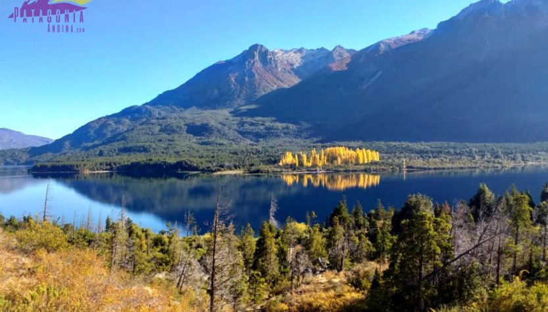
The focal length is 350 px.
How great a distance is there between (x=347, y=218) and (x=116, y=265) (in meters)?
25.7

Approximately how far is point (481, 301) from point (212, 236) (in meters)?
14.4

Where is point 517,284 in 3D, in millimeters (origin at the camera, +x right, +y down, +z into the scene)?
(9666, 5107, 14070)

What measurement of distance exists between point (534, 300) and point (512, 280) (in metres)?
10.3

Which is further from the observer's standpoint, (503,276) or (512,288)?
(503,276)

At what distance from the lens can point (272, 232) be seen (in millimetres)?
39688

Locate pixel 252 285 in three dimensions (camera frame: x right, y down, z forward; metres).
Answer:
(-1.80, 10.75, 29.45)

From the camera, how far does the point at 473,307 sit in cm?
1460

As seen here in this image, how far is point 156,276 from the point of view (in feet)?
102

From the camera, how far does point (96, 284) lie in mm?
15078

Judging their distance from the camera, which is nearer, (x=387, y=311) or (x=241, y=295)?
(x=387, y=311)

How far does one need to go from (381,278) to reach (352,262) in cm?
1808

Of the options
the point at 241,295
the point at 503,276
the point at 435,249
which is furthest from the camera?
the point at 241,295

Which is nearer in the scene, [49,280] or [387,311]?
[49,280]

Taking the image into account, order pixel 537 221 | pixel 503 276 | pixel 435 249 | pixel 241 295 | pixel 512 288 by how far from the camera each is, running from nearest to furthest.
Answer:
1. pixel 512 288
2. pixel 435 249
3. pixel 503 276
4. pixel 241 295
5. pixel 537 221

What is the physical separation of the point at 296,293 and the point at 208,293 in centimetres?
688

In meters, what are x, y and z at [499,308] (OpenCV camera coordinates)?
(8.23, 5.56, 12.93)

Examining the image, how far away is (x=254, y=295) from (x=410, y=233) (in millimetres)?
15640

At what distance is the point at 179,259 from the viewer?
3478 cm

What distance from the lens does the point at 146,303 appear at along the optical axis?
48.2 feet

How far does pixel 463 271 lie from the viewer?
17.8 metres

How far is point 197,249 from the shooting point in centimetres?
3919

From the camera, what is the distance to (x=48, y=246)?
2525 cm
